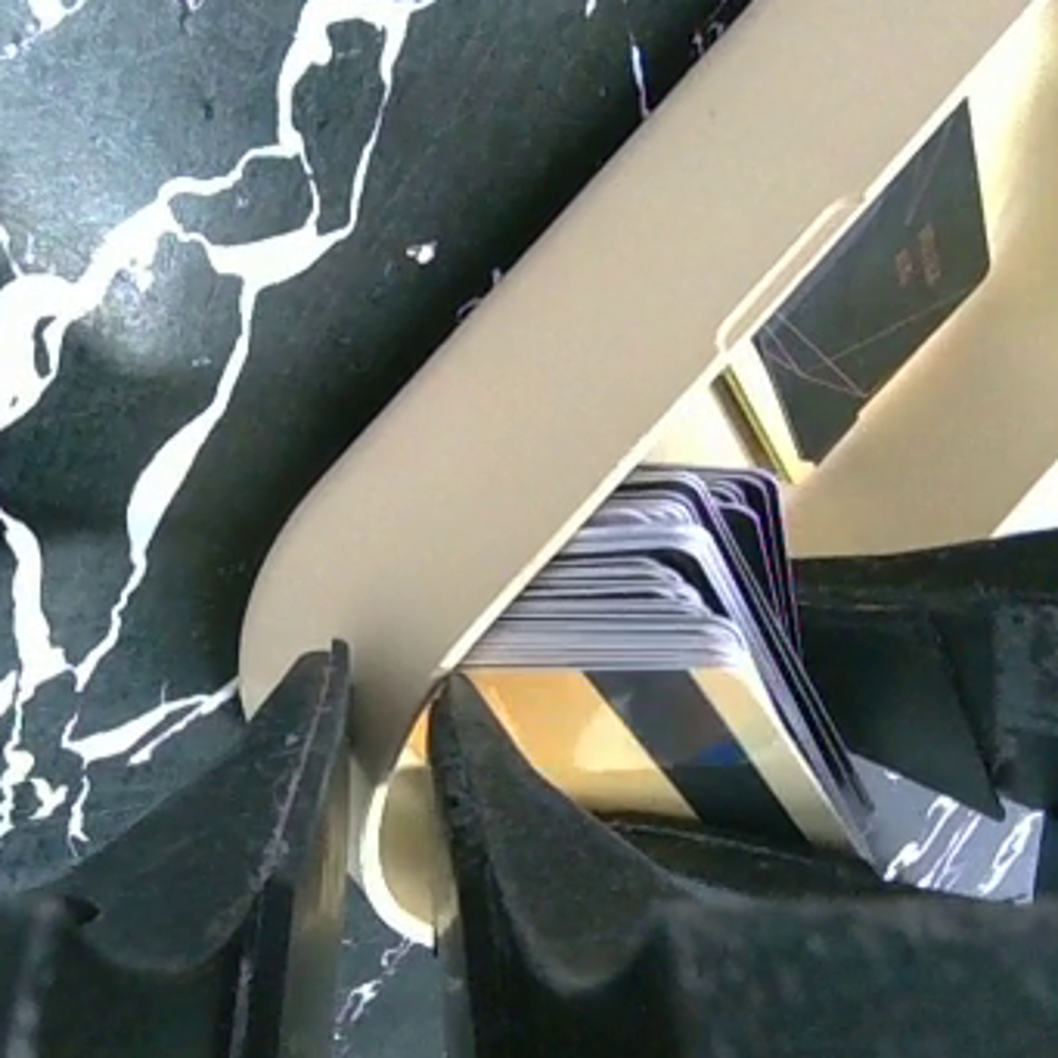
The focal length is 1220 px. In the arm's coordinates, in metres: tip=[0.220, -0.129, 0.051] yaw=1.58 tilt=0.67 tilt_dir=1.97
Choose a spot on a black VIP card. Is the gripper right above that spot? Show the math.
Black VIP card: at (910, 262)
Where the gripper would land: (320, 615)
Offset right in the picture ≈ 0.129 m
Offset up in the picture ≈ 0.014 m
Picture right, in the arm's axes = (cos(yaw), sin(yaw)) = (cos(1.58), sin(1.58)) = (-0.009, 1.000)
Picture up, in the arm's axes = (-sin(yaw), cos(yaw)) = (-1.000, -0.009)
Move = offset right * picture right + offset up * picture up = 0.129 * (-0.009, 1.000) + 0.014 * (-1.000, -0.009) = (-0.015, 0.129) m
New position = tip + move = (0.220, -0.129) + (-0.015, 0.129) = (0.205, 0.000) m
Distance to move = sqrt((-0.015)^2 + 0.129^2) = 0.130 m
Lined up (within 0.02 m)? 0.130 >= 0.02, so no
